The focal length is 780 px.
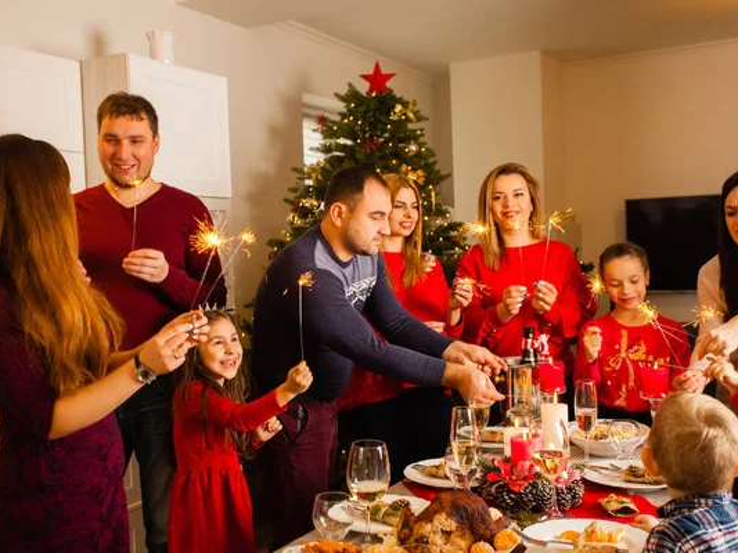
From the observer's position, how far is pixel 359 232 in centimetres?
251

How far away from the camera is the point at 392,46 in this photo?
20.6ft

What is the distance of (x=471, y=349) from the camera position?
2.57m

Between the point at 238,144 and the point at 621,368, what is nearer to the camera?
the point at 621,368

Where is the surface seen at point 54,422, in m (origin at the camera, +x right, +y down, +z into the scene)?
(-0.65, 0.30, 1.61)

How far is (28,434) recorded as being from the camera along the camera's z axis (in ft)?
5.51

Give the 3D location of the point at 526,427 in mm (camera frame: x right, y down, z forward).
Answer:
(425, 408, 2092)

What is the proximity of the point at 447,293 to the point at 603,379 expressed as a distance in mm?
805

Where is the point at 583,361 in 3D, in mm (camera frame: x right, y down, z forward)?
(810, 321, 2932)

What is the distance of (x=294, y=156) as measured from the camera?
5558 millimetres

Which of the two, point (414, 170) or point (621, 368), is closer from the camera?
point (621, 368)

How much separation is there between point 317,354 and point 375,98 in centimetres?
271

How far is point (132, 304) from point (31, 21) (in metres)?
1.73

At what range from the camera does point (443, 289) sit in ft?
11.2

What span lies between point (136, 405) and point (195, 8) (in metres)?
2.74

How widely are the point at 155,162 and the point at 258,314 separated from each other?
1.43 m

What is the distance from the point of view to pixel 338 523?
60.1 inches

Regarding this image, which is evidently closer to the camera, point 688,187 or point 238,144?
point 238,144

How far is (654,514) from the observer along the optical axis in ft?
5.87

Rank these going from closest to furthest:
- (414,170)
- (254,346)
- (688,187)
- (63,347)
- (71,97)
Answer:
(63,347)
(254,346)
(71,97)
(414,170)
(688,187)

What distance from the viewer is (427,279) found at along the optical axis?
335 cm

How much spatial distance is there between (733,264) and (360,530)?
1972mm

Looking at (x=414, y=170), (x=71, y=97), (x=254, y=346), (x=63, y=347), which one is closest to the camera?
(x=63, y=347)
